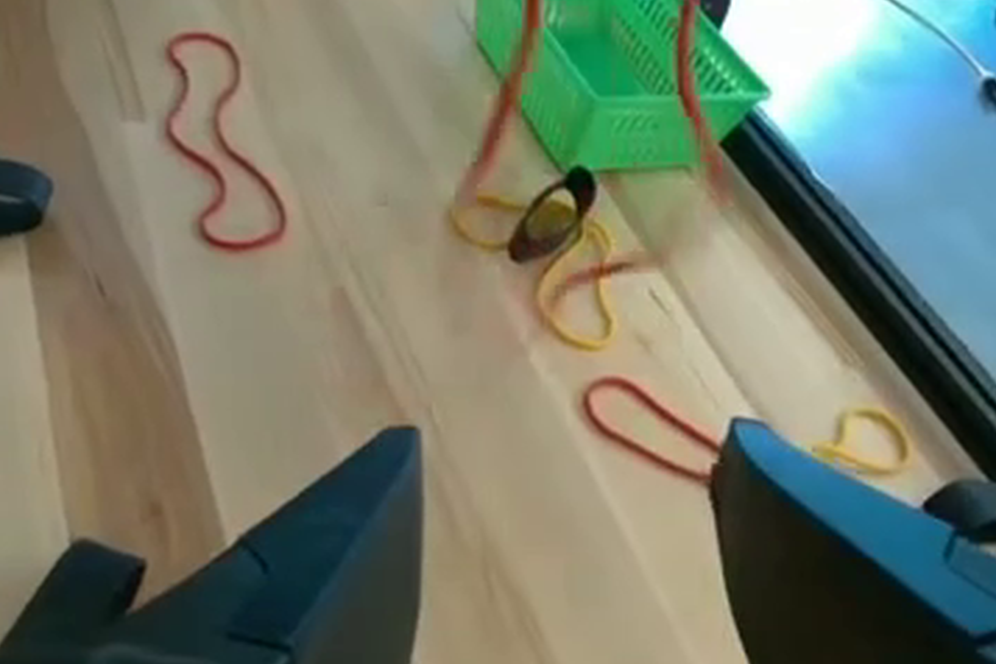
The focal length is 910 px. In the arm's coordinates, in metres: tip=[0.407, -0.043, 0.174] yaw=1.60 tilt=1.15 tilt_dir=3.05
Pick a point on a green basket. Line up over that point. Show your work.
Green basket: at (623, 110)
Where the gripper would land: below the picture
Error right in the picture ≈ 0.087 m
Error up in the picture ≈ 0.302 m
Picture right, in the arm's axes = (cos(yaw), sin(yaw)) = (cos(1.60), sin(1.60)) = (-0.029, 1.000)
Picture up, in the arm's axes = (-sin(yaw), cos(yaw)) = (-1.000, -0.029)
Move = error right × picture right + error up × picture up = 0.087 × (-0.029, 1.000) + 0.302 × (-1.000, -0.029) = (-0.305, 0.078) m
Target = tip + move = (0.407, -0.043) + (-0.305, 0.078) = (0.102, 0.035) m
Distance to move = √((-0.305)² + 0.078²) = 0.315 m
Lined up before moving (within 0.02 m)? 0.315 ≥ 0.02, so no
